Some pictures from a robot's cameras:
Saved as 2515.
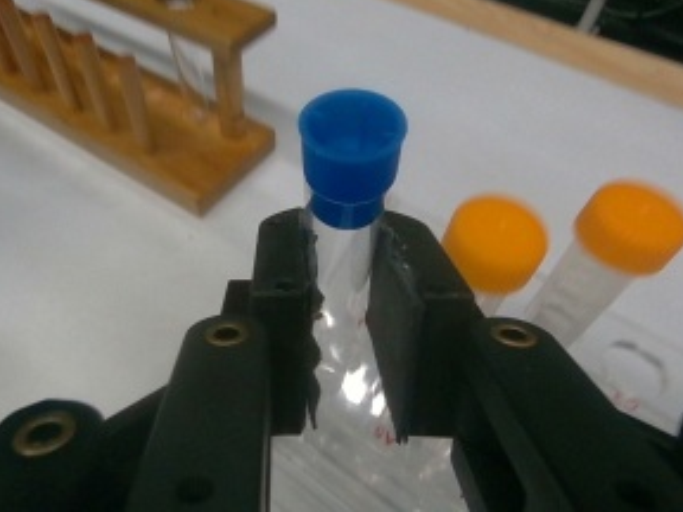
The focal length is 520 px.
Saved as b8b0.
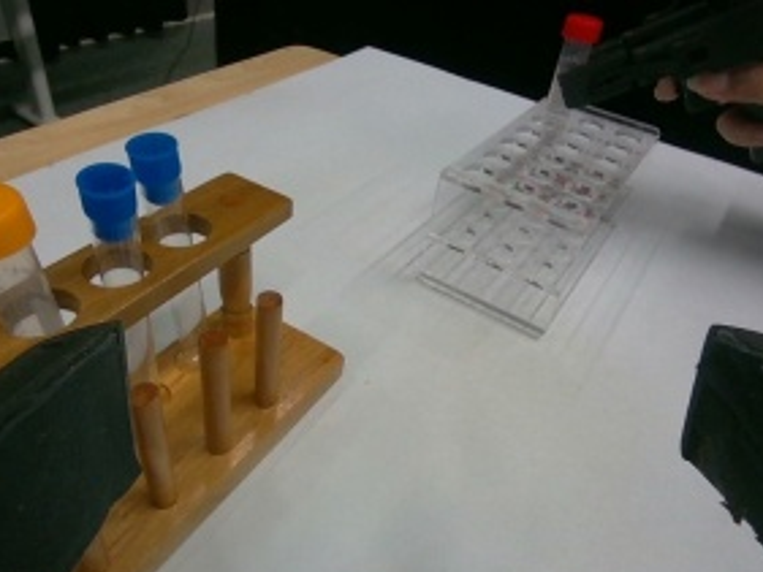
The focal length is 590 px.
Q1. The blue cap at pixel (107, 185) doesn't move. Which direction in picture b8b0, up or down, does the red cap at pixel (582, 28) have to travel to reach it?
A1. down

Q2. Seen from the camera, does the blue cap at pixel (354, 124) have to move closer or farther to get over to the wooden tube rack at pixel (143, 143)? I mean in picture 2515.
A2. farther

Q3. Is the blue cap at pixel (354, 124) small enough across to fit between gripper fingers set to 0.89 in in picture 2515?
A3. yes

